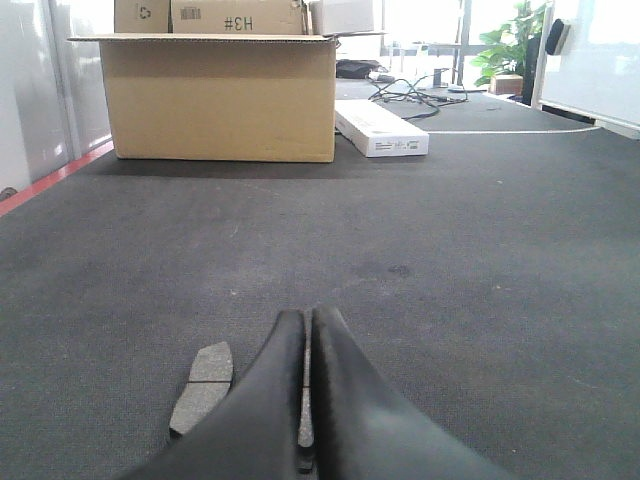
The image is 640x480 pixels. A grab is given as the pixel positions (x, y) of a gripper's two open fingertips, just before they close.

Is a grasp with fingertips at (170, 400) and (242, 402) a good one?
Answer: Yes

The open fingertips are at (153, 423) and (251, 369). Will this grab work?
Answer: Yes

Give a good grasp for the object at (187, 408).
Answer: [[173, 391], [246, 393]]

